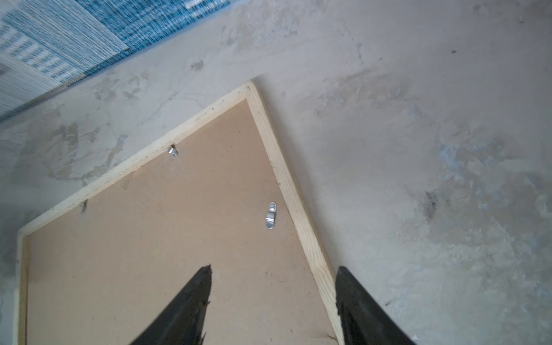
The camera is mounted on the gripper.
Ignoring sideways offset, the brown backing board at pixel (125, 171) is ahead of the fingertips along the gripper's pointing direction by 187 millimetres.
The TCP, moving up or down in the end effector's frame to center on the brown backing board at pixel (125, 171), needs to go 39 millimetres down.
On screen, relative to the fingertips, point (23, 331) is lower.
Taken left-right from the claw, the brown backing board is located 208 millimetres left.
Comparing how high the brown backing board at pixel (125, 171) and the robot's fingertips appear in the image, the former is higher.
